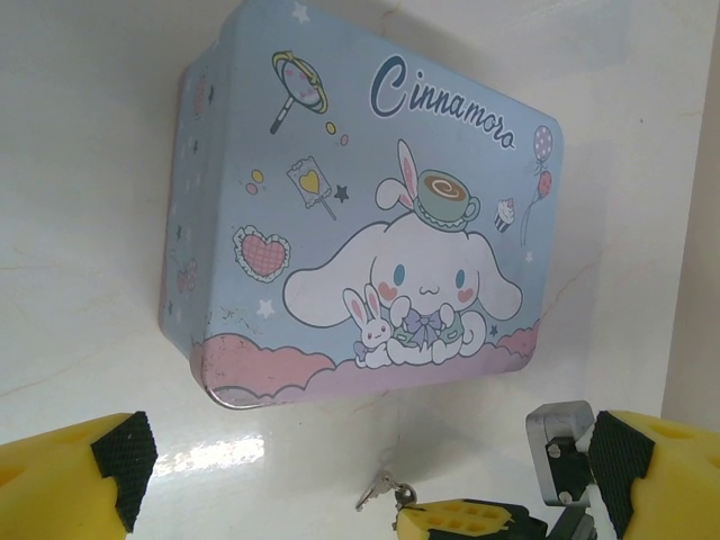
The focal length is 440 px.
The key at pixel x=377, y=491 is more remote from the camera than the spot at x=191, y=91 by 112 mm.
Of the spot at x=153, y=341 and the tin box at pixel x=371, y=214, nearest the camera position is the tin box at pixel x=371, y=214.
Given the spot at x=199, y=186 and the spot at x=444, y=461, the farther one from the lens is the spot at x=444, y=461.
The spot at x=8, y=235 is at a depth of 159 mm.
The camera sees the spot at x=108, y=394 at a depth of 184 mm.
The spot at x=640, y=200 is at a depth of 452 mm.
